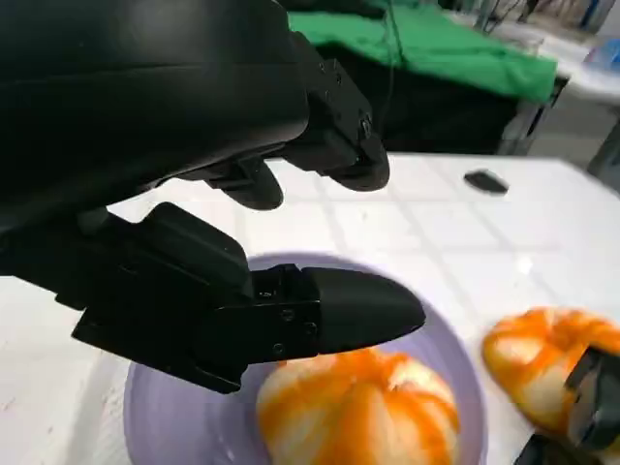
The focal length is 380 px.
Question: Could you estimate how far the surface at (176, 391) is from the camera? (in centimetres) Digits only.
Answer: 21.3

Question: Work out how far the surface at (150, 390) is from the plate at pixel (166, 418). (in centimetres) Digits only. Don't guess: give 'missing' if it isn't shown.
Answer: 1.7

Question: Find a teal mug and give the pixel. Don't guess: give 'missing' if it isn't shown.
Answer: missing

